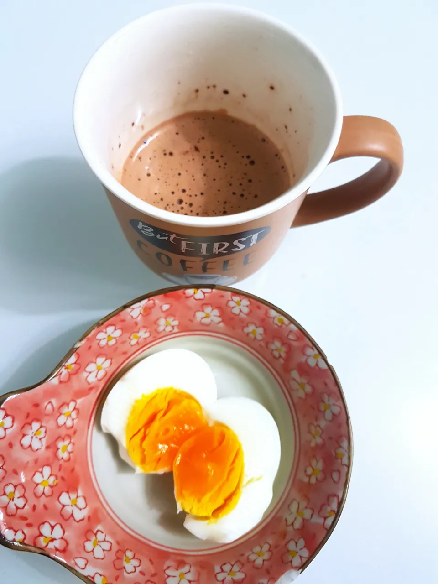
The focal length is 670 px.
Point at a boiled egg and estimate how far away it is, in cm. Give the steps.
Pixel: (228, 471)
Endpoints: (206, 538), (249, 399)
Size in pixels = sqrt((249 - 206)^2 + (538 - 399)^2) = 145 px
Physical size: about 5.5 cm
Depth = focal length * physical size / size in pixels = 670 * 5.5 / 145 = 25.4 cm
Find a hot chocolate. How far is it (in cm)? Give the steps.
Pixel: (206, 166)
Endpoints: (124, 164), (287, 169)
Size in pixels = sqrt((287 - 124)^2 + (169 - 164)^2) = 163 px
Physical size: about 6.7 cm
Depth = focal length * physical size / size in pixels = 670 * 6.7 / 163 = 27.5 cm
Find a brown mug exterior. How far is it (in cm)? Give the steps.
Pixel: (271, 227)
Endpoints: (147, 265), (402, 155)
Size in pixels = sqrt((402 - 147)^2 + (265 - 155)^2) = 278 px
Physical size: about 9.6 cm
Depth = focal length * physical size / size in pixels = 670 * 9.6 / 278 = 23.1 cm
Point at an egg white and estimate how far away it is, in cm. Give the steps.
Pixel: (254, 468)
Endpoints: (229, 542), (258, 403)
Size in pixels = sqrt((258 - 229)^2 + (542 - 403)^2) = 142 px
Physical size: about 5.3 cm
Depth = focal length * physical size / size in pixels = 670 * 5.3 / 142 = 25.0 cm
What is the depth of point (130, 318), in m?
0.261
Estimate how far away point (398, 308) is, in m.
0.296
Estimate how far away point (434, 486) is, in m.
0.273
